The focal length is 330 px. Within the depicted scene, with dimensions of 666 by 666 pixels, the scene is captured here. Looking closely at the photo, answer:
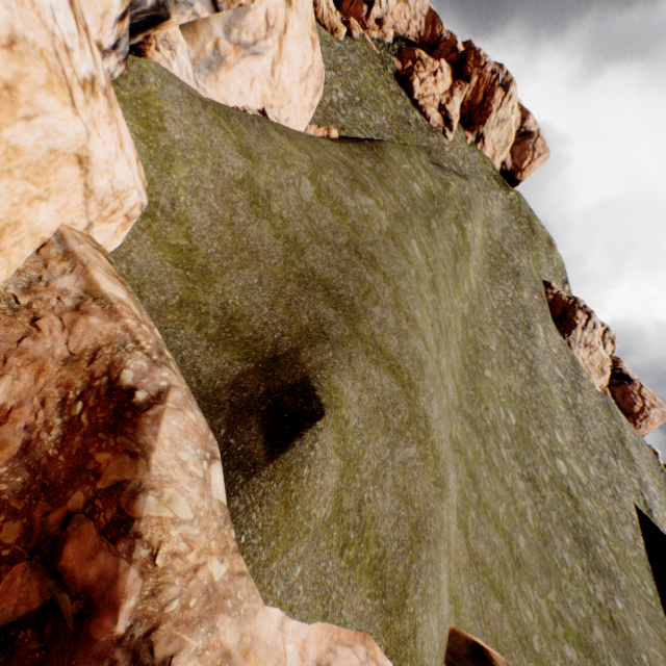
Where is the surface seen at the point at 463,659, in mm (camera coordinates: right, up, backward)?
(3551, -8871, -9055)

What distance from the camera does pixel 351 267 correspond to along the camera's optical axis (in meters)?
12.3

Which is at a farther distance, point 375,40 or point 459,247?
point 375,40

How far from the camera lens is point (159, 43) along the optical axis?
944 cm

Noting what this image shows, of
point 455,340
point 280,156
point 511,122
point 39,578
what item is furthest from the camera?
point 511,122

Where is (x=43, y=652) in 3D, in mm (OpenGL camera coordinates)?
(-3157, -3485, -3627)

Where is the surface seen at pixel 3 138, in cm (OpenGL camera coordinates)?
(-406, 239, -410)

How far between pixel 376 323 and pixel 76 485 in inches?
339

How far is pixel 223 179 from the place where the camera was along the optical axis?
1015 cm

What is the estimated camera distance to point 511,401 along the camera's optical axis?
82.0ft

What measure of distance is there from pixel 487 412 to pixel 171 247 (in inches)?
783

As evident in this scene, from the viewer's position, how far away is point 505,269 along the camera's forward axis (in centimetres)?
4025

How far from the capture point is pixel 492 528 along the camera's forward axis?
1509 cm

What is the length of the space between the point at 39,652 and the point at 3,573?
1.22 metres

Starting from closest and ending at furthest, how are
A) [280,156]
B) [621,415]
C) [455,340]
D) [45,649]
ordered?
[45,649], [280,156], [455,340], [621,415]

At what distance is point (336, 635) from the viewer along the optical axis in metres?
6.55

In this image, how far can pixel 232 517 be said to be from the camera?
19.5ft

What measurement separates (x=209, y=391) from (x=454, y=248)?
71.5ft

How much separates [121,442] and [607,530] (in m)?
31.4

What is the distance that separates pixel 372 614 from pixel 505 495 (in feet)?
43.8

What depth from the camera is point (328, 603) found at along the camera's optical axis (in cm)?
677

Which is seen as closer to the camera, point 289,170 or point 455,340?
point 289,170
